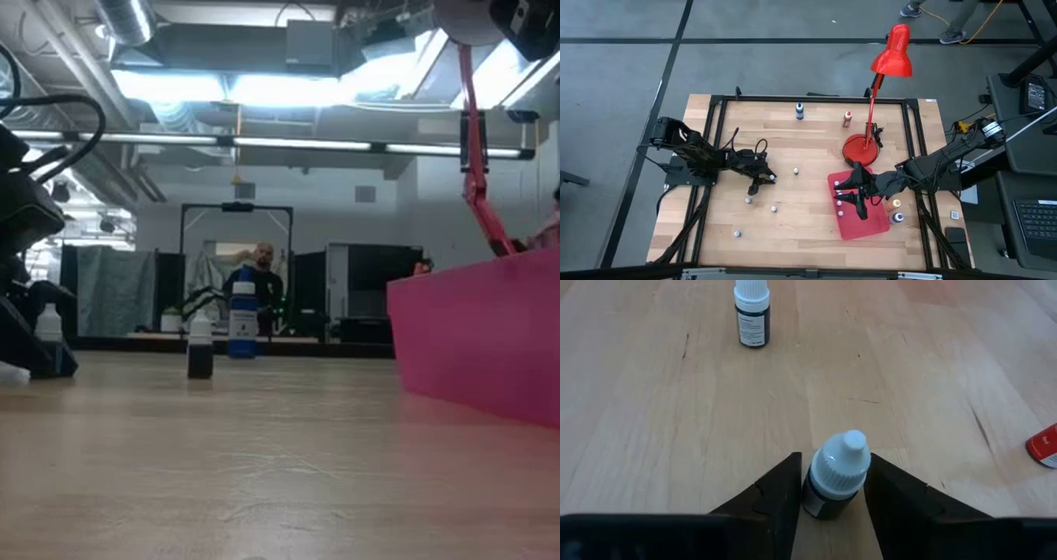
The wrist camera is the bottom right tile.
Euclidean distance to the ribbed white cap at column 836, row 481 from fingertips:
43 mm
